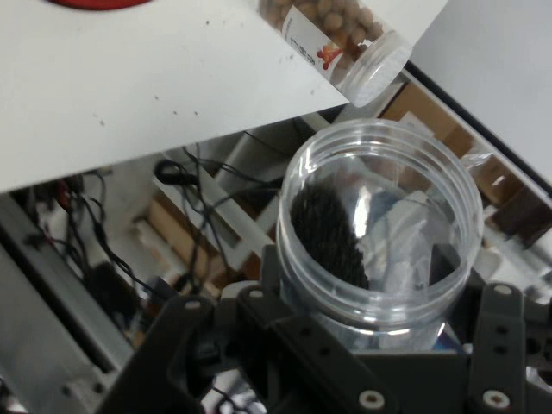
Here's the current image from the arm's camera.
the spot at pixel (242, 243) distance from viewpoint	161 centimetres
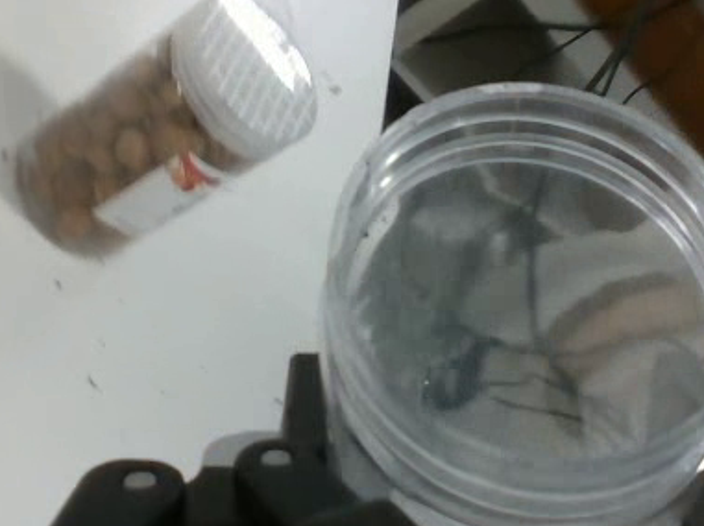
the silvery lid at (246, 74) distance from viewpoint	42 centimetres
